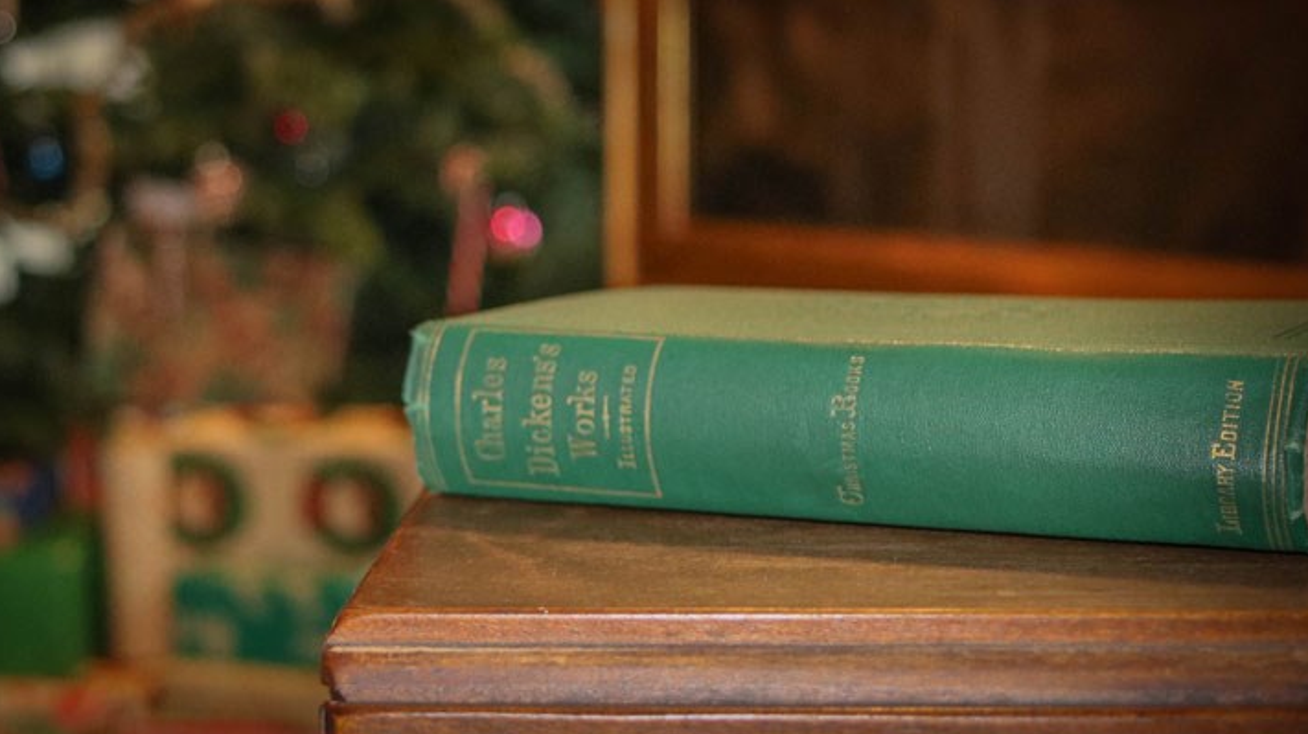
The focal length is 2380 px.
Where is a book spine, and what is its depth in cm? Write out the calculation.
Location: (869, 433)
Edge pixels: (405, 396), (1296, 455)
Apparent size = √((1296 − 405)² + (455 − 396)²) = 893 px
Real size ≈ 19.8 cm
Depth = focal length × real size ÷ apparent size = 2380 × 19.8 ÷ 893 = 52.8 cm
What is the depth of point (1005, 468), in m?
0.52
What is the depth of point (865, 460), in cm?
53.0
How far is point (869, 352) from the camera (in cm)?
53.2
